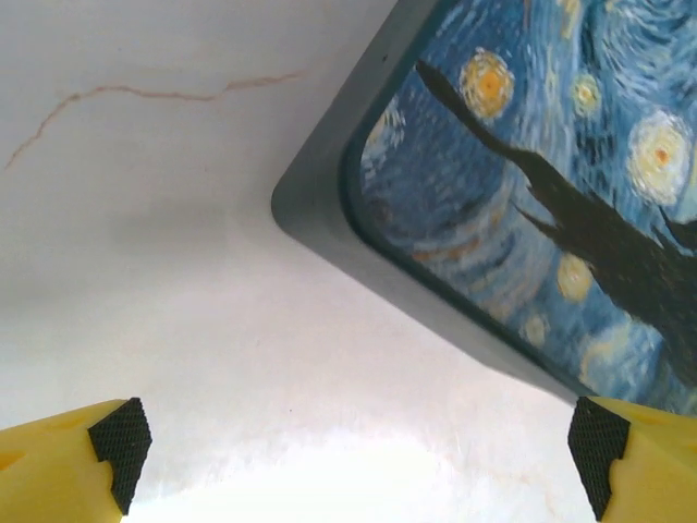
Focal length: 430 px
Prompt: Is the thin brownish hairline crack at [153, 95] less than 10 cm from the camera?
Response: no

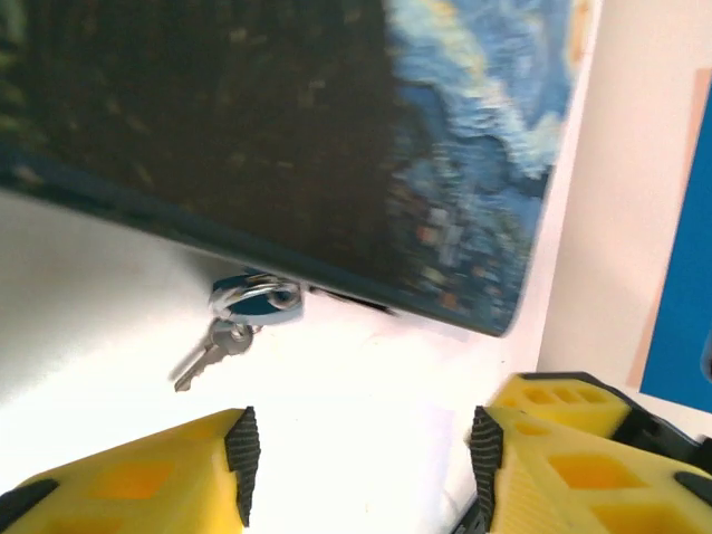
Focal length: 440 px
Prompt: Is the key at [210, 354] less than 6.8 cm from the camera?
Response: no

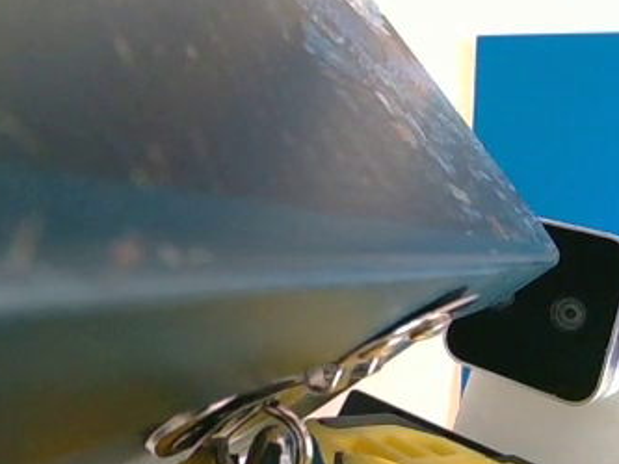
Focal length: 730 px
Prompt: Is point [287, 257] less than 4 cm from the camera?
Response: no

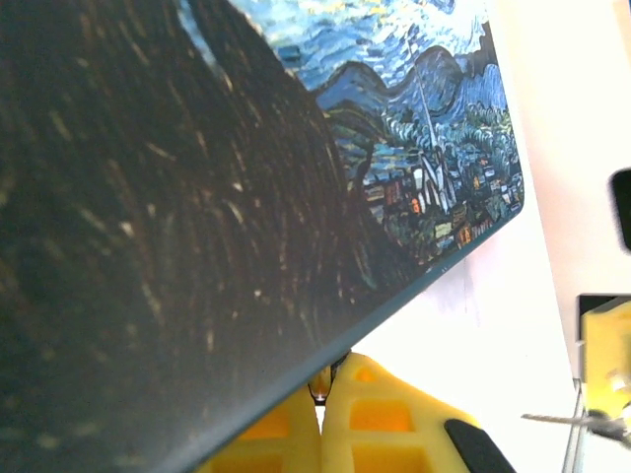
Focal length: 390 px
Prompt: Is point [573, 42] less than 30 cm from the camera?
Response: no

